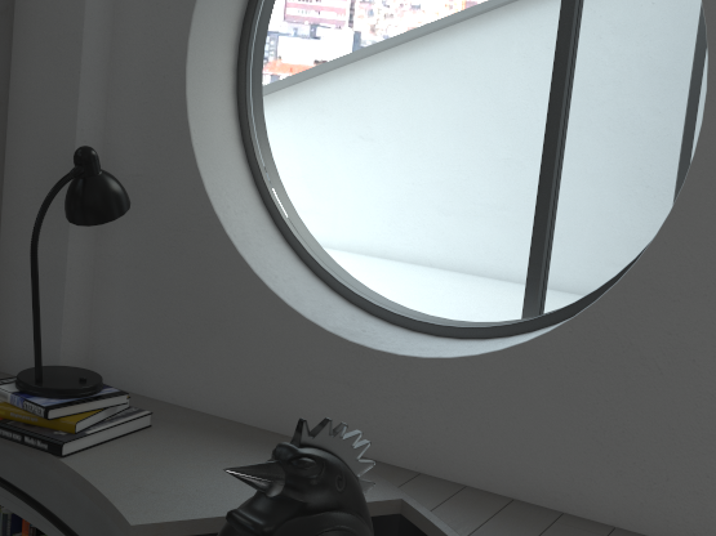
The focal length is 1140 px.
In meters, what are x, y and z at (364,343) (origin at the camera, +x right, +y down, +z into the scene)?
(0.02, 0.20, 3.12)

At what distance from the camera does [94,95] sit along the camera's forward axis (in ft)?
11.0

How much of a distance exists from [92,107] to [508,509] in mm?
1661

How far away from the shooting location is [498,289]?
22919 millimetres

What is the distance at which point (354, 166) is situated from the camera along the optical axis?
77.5ft

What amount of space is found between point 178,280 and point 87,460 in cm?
68

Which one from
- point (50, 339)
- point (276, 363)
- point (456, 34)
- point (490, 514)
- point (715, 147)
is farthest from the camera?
point (456, 34)

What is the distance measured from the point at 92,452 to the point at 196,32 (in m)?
1.23

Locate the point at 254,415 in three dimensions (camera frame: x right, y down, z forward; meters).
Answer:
(-0.30, 0.42, 3.29)

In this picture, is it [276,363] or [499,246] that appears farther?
[499,246]

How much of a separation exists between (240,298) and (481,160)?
2028 centimetres

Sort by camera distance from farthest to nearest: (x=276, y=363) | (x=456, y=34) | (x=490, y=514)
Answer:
(x=456, y=34)
(x=276, y=363)
(x=490, y=514)

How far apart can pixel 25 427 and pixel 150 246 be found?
70 centimetres

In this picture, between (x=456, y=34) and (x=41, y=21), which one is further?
(x=456, y=34)

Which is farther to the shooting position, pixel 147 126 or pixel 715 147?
pixel 147 126

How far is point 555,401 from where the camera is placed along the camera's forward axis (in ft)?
9.39

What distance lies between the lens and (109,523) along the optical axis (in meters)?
2.65

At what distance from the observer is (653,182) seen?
38931 millimetres

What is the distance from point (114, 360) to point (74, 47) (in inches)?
37.6

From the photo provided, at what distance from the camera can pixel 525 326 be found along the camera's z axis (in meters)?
3.15

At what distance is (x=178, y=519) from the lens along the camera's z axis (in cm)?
258

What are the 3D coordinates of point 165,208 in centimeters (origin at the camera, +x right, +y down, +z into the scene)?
(-57, -18, 336)

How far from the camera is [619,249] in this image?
129 feet
